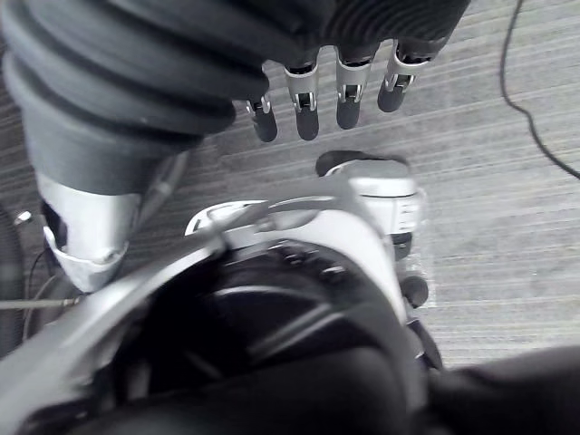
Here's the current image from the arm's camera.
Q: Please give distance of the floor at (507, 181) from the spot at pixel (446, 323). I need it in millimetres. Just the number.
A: 345
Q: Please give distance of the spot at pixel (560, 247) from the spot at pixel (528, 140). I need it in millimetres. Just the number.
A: 241
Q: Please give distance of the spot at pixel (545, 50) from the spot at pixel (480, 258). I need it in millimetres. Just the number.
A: 444
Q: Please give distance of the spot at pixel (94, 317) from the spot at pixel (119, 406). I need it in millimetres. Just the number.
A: 31
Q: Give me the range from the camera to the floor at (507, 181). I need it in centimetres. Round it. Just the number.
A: 59
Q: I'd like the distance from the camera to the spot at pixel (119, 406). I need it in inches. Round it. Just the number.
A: 3
